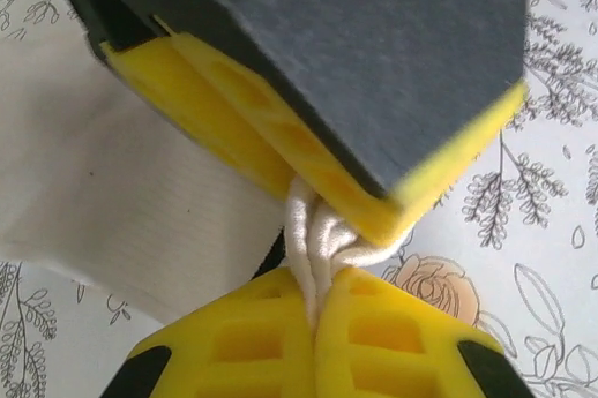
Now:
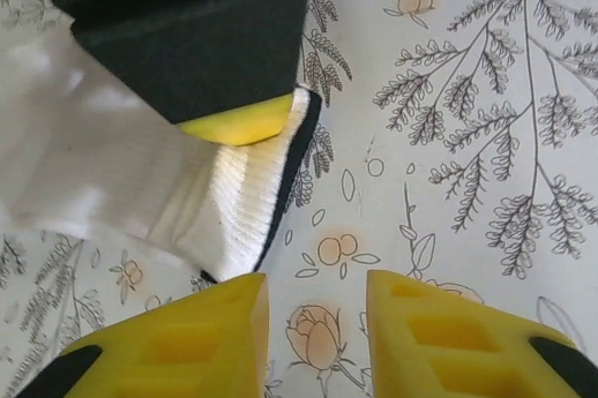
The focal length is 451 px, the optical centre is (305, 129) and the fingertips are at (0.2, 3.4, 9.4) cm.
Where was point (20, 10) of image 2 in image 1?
out of view
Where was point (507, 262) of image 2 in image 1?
[483, 234]
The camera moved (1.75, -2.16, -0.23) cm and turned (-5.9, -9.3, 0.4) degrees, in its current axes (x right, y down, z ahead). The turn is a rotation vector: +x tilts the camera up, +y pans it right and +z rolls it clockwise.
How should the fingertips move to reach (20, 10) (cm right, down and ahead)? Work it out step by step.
Match in image 1: out of view, so can't triangulate
Estimated depth ≈ 23.2 cm
Right of the camera ≈ -14.9 cm
Down from the camera ≈ -6.2 cm
From the fingertips = (right, down, depth) − fingertips = (-14.9, -6.2, 23.2) − (0.2, 3.4, 9.4) = (-15.1, -9.6, 13.8) cm
Is that point where the fingertips would close? no
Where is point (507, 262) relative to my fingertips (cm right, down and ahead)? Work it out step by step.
Match in image 1: (483, 234)
Lens distortion: small
Without the rotation = (483, 234) rotated by (5.9, 9.3, -0.4) degrees = (570, 191)
Parallax in y = 191 − 262 = -71 px
Pixels from centre = 191 − 129 = 62 px
Depth = (focal length × move down − pixels from centre × move ahead) / parallax = (451 × (-2.16) − 62 × (-0.23)) / (-71) = (-974.16 − (-14.26)) / (-71) = -959.9 / (-71) = 13.5 cm
Right of the camera = (x − centre x) × depth / focal length = (507 − 305) × 13.5 / 451 = 6.0 cm
Down from the camera = (y − centre y) × depth / focal length = (262 − 129) × 13.5 / 451 = 4.0 cm
From the fingertips = (right, down, depth) − fingertips = (6.0, 4.0, 13.5) − (0.2, 3.4, 9.4) = (5.8, 0.6, 4.1) cm
Is that point where the fingertips would close? no
